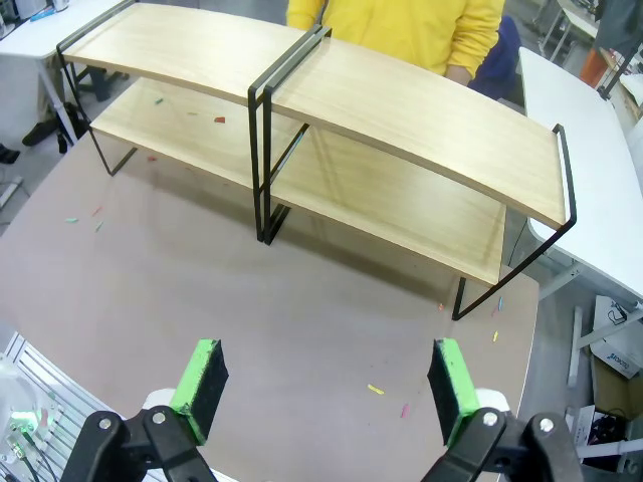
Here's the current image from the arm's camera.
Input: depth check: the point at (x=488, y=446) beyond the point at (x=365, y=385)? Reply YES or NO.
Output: NO
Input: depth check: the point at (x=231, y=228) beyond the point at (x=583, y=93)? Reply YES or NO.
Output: NO
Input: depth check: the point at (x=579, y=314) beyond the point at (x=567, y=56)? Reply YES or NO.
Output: NO
